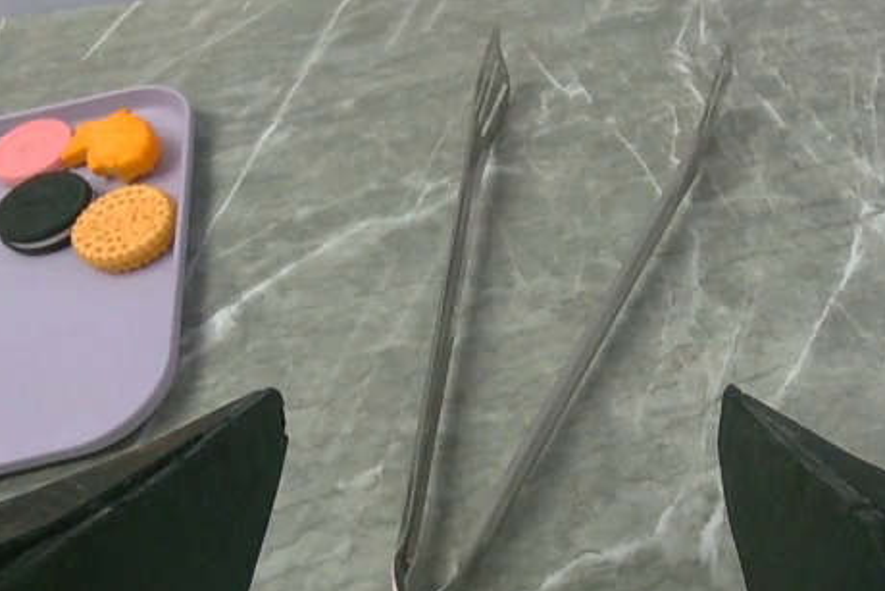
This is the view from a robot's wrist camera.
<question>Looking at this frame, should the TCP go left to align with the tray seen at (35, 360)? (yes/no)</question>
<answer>yes</answer>
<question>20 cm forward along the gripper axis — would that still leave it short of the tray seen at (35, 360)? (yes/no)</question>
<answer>no</answer>
